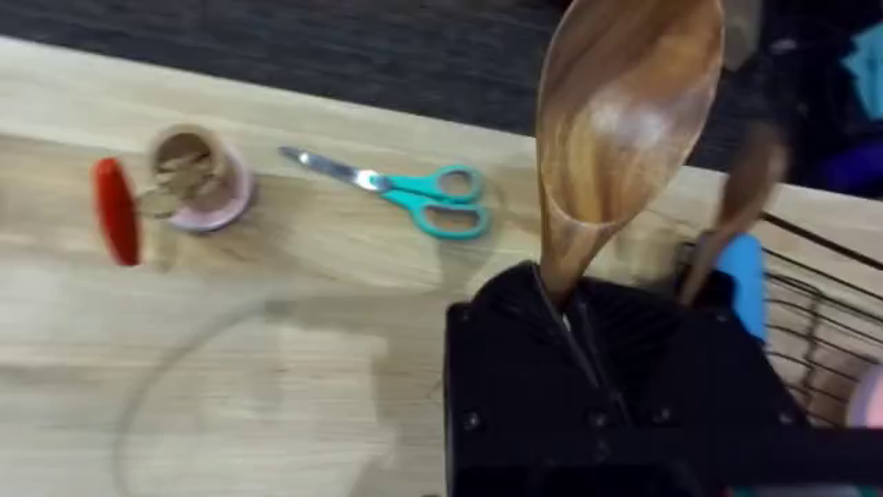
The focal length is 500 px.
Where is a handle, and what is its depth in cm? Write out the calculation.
Pixel: (115, 202)
Opposite edges: (106, 159), (126, 265)
Apparent size = sqrt((126 - 106)^2 + (265 - 159)^2) = 108 px
Physical size: about 7.5 cm
Depth = focal length * physical size / apparent size = 500 * 7.5 / 108 = 34.7 cm
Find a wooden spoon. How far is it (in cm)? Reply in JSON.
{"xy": [759, 167], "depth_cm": 33.9}
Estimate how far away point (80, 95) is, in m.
0.451
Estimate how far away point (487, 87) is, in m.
1.636
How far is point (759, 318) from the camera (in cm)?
45.3
